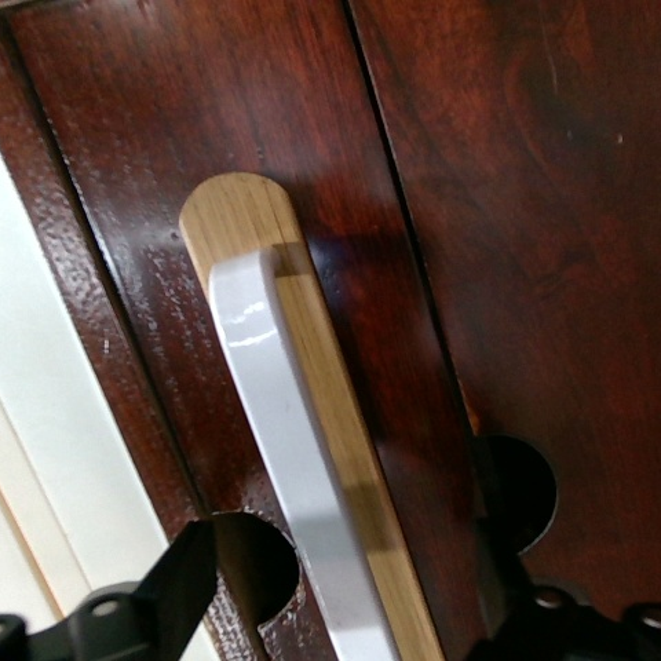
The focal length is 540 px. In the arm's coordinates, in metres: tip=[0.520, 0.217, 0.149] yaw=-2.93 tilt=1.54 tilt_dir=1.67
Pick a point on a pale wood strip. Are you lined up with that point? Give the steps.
Pale wood strip: pixel (347, 455)
Going straight down, the gripper lands at: (339, 509)
Offset right in the picture ≈ -0.018 m
Offset up in the picture ≈ 0.014 m
Picture right, in the arm's axes = (cos(yaw), sin(yaw)) = (cos(-2.93), sin(-2.93)) = (-0.978, -0.210)
Picture up, in the arm's axes = (-sin(yaw), cos(yaw)) = (0.210, -0.978)
Move = offset right × picture right + offset up × picture up = -0.018 × (-0.978, -0.210) + 0.014 × (0.210, -0.978) = (0.021, -0.010) m
New position = tip + move = (0.520, 0.217) + (0.021, -0.010) = (0.541, 0.207) m
Distance to move = √(0.021² + (-0.010)²) = 0.023 m
Lined up (within 0.02 m)? 0.023 ≥ 0.02, so no
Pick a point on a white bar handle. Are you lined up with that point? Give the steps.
White bar handle: pixel (295, 468)
Going straight down, the gripper lands at: (339, 509)
Offset right in the picture ≈ -0.025 m
Offset up in the picture ≈ 0.041 m
Picture right, in the arm's axes = (cos(yaw), sin(yaw)) = (cos(-2.93), sin(-2.93)) = (-0.978, -0.210)
Picture up, in the arm's axes = (-sin(yaw), cos(yaw)) = (0.210, -0.978)
Move = offset right × picture right + offset up × picture up = -0.025 × (-0.978, -0.210) + 0.041 × (0.210, -0.978) = (0.033, -0.035) m
New position = tip + move = (0.520, 0.217) + (0.033, -0.035) = (0.553, 0.182) m
Distance to move = √(0.033² + (-0.035)²) = 0.048 m
Lined up (within 0.02 m)? 0.048 ≥ 0.02, so no
